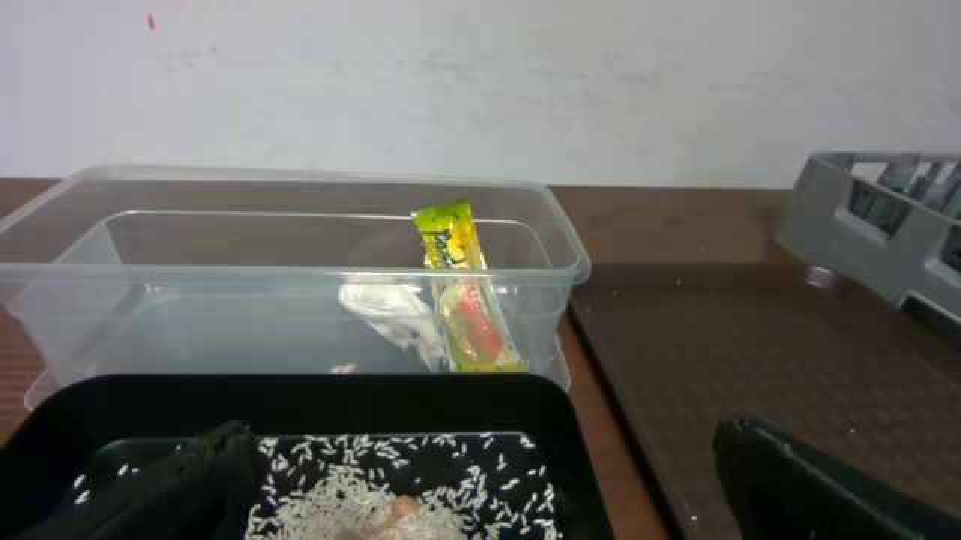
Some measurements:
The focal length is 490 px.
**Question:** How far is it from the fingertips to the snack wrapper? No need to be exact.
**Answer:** 0.18 m

